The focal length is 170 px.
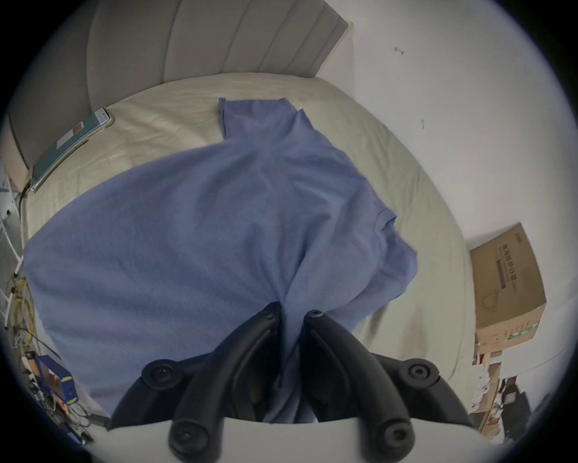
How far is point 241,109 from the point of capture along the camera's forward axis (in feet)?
0.765

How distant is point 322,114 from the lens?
36.1 centimetres

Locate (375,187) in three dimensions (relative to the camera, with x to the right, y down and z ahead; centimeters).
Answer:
(16.9, -8.5, 30.5)

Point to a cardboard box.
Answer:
(510, 289)

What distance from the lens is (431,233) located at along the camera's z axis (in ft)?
1.255

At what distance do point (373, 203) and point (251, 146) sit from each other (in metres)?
0.195

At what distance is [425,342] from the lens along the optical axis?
0.209 meters

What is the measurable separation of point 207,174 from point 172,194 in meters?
0.041

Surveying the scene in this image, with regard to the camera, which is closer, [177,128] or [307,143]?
[177,128]

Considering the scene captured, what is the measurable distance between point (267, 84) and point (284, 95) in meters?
0.067

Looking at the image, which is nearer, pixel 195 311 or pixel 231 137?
pixel 195 311

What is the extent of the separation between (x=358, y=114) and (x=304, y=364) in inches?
29.09

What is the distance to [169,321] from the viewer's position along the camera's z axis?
0.098 meters

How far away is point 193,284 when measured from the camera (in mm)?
118

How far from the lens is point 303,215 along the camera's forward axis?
0.188m

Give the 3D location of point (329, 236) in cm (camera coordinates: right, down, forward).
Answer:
(4.5, 0.6, 18.6)

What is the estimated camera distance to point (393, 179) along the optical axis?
374 mm

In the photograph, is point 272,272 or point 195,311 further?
point 272,272
